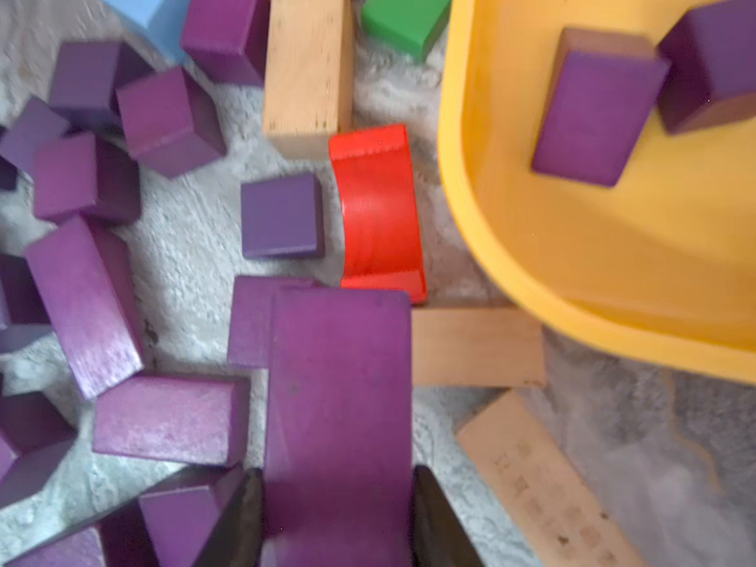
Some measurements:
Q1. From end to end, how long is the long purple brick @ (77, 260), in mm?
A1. 64

